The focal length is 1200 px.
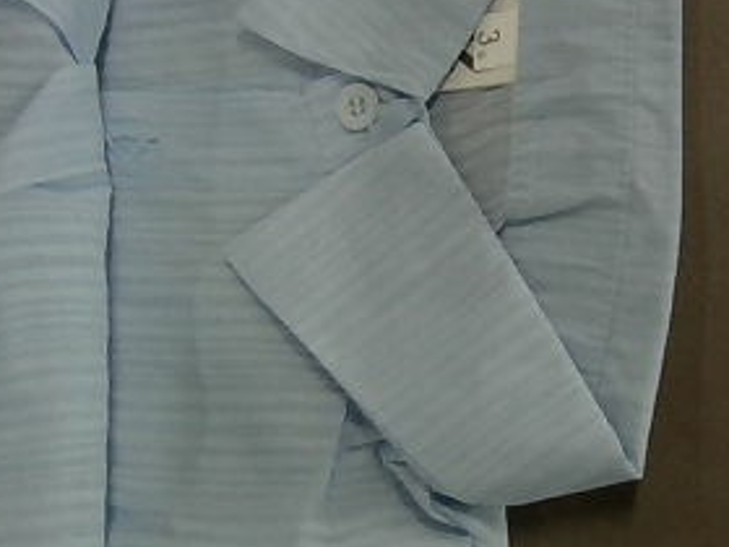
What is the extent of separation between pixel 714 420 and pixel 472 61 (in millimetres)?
110

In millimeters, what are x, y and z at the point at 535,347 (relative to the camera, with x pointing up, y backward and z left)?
(-18, -288, -41)

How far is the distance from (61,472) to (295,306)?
0.252 ft

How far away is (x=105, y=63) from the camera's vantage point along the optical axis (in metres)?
0.348

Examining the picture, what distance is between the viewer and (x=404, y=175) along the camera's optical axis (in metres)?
0.311

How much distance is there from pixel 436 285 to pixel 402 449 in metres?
0.042

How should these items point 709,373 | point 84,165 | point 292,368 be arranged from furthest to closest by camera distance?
point 84,165, point 292,368, point 709,373

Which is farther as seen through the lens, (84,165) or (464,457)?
(84,165)

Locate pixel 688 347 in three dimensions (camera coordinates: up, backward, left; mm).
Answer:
(-18, -282, -76)

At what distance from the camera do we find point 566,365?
28.4 centimetres

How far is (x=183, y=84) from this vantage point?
1.110 ft

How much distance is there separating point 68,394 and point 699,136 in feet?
0.572

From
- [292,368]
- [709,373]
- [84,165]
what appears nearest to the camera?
[709,373]

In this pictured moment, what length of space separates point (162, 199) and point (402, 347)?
8.3cm

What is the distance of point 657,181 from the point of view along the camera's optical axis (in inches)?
11.46

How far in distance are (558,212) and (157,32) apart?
0.417ft

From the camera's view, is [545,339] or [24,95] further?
[24,95]

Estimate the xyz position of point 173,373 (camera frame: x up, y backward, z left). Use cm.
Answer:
(-2.7, -32.0, 5.1)

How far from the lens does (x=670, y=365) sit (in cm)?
28.3

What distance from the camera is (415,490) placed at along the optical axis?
11.36 inches

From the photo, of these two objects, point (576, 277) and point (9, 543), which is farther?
point (9, 543)

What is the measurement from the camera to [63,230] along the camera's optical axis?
326mm

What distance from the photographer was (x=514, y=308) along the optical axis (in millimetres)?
293
